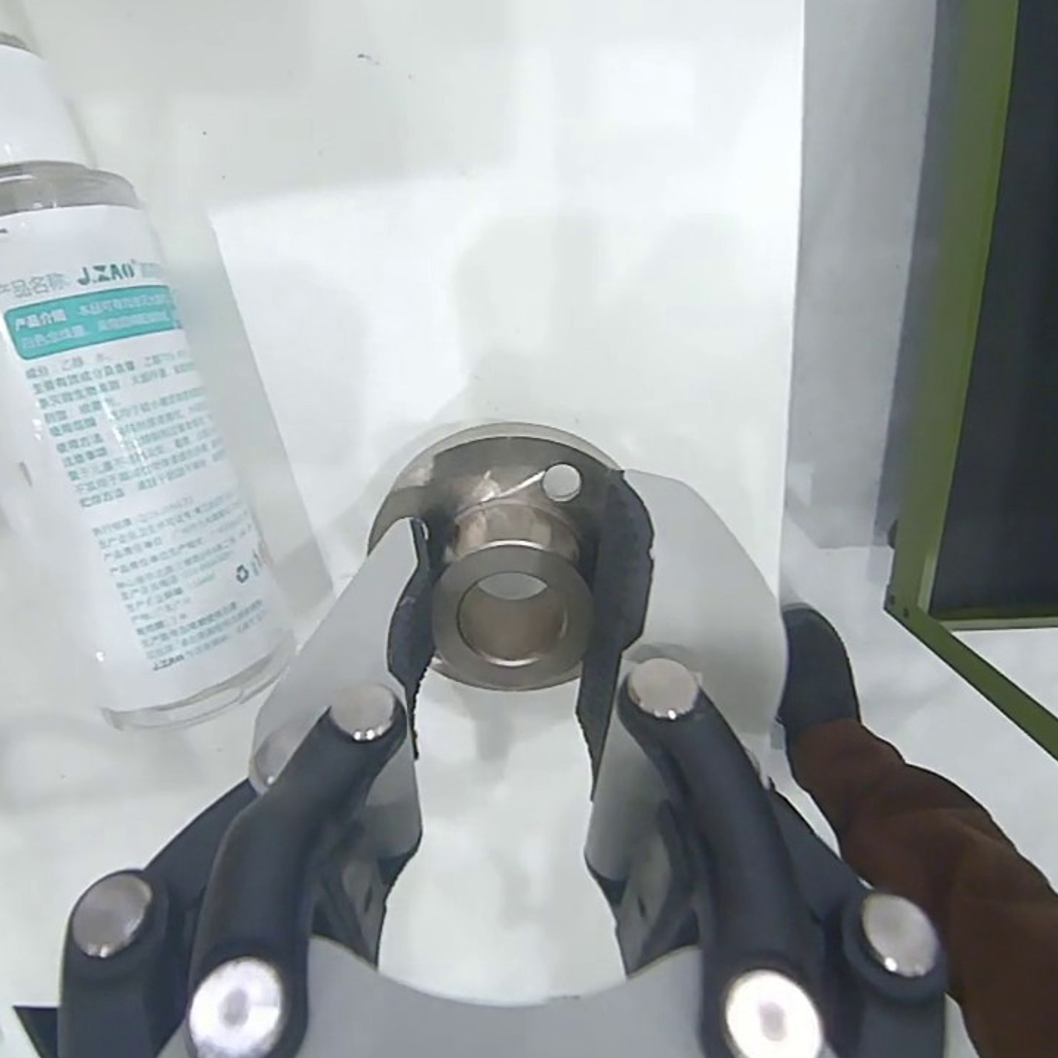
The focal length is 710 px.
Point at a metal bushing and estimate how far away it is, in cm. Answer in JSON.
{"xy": [512, 497], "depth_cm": 12.5}
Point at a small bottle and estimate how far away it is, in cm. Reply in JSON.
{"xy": [28, 259], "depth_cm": 10.9}
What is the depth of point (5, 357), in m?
0.110
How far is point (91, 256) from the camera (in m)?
0.114
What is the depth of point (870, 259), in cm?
69.8
